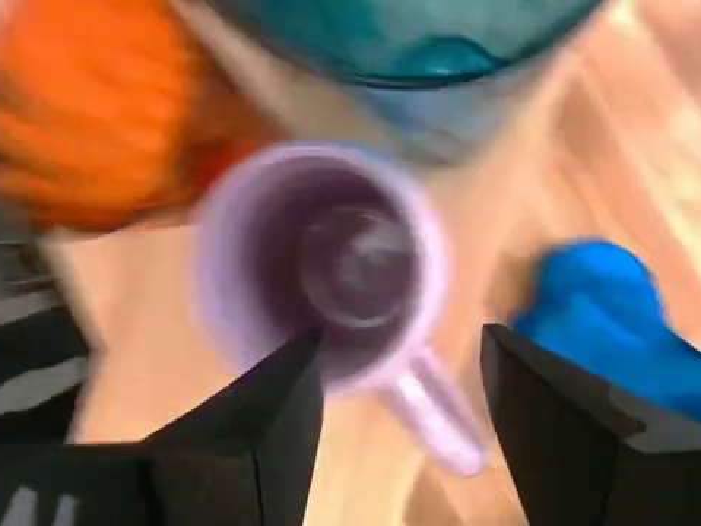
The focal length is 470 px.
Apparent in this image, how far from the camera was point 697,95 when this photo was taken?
34.6 cm

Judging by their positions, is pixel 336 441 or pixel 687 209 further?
pixel 687 209

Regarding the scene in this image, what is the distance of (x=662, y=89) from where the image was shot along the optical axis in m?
0.351

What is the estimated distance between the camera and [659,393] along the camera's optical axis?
1.049ft

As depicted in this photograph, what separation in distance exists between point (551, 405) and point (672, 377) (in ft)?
1.031

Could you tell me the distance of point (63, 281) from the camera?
463 millimetres

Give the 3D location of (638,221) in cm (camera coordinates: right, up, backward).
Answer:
(22.2, 3.2, -35.6)

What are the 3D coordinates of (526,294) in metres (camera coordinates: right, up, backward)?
(0.141, -0.025, -0.376)

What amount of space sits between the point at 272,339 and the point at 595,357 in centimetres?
27.7

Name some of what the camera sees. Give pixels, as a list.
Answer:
- purple mug [324, 263]
- handle [435, 417]

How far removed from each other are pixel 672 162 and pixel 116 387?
0.419 metres

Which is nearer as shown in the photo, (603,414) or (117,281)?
(603,414)

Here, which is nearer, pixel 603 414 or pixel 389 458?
pixel 603 414

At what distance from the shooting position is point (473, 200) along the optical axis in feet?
0.797

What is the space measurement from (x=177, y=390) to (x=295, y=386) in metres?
0.232

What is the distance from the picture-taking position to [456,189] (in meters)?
0.245

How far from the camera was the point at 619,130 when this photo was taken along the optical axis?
0.358 m

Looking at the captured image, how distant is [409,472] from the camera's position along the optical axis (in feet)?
0.827
